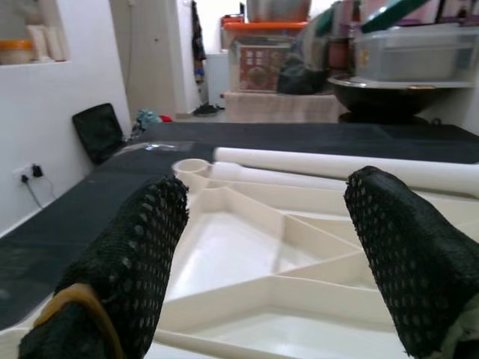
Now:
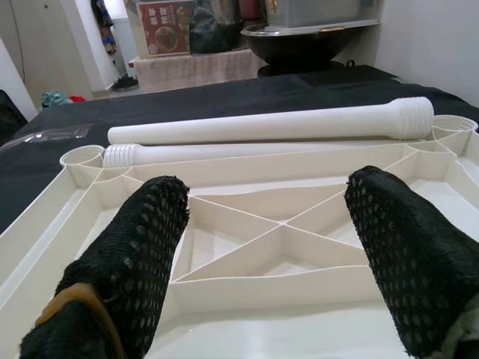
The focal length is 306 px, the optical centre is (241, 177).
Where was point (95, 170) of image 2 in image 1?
[203, 179]
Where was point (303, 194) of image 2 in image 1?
hidden
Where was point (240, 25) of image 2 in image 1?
[327, 73]
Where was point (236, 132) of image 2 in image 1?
[325, 168]
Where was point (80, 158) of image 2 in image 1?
[189, 168]
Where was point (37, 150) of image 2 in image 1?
[149, 157]
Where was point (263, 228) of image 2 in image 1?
[344, 251]
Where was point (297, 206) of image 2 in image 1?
hidden
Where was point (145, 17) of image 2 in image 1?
[243, 58]
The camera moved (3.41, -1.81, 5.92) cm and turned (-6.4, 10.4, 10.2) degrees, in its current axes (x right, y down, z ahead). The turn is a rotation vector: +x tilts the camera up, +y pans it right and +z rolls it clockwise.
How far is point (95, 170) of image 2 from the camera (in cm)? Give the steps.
In image 1: (203, 179)
Lens distortion: small
Corrected for the turn = (203, 179) rotated by (6.4, -10.4, -10.2) degrees = (142, 156)
Shift in x = 142 - 95 = 47 px
Pixels from centre = 142 - 241 = -99 px
Depth = (focal length × move right - pixels from centre × move ahead) / shift = (306 × 3.41 - (-99) × 5.92) / 47 = (1043.46 - (-586.08)) / 47 = 1629.54 / 47 = 34.7 cm
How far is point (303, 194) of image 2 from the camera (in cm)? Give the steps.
In image 1: hidden, so can't triangulate
Estimated depth ≈ 27.5 cm
